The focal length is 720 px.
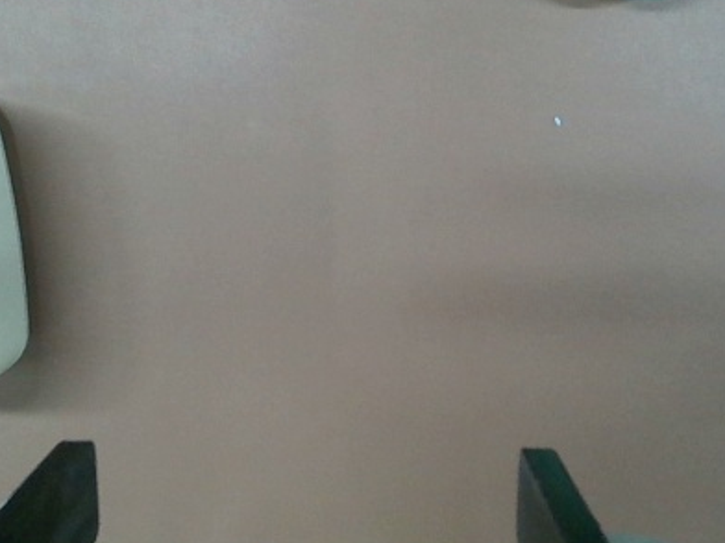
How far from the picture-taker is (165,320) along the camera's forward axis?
0.643 metres

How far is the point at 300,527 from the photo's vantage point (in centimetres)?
69.5

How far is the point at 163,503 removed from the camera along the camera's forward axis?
0.690 m

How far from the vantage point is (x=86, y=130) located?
0.600 metres

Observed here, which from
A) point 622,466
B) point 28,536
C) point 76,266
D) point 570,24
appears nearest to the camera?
point 28,536

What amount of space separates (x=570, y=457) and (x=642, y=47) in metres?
0.369

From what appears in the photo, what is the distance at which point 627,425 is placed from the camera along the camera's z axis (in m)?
0.665

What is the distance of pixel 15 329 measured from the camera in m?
0.608

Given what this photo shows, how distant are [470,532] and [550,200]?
0.323 metres

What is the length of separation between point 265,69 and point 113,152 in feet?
0.489

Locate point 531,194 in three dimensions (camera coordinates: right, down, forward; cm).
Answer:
(14.4, -6.6, 61.2)

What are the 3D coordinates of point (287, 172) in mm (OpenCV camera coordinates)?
(-64, -85, 608)

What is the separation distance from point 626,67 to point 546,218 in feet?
0.464

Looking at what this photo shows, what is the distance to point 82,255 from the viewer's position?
0.629 meters

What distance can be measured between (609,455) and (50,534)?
62.3 cm

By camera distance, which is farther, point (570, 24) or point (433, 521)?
point (433, 521)

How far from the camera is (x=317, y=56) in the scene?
0.583m

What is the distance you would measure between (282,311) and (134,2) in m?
0.290

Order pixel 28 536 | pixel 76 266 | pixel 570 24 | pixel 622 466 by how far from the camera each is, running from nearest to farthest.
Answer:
1. pixel 28 536
2. pixel 570 24
3. pixel 76 266
4. pixel 622 466

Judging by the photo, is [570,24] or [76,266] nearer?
[570,24]

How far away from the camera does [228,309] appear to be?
64.0 centimetres

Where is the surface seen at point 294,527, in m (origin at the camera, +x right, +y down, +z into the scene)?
(-0.064, 0.241, 0.695)

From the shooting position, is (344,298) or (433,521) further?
(433,521)
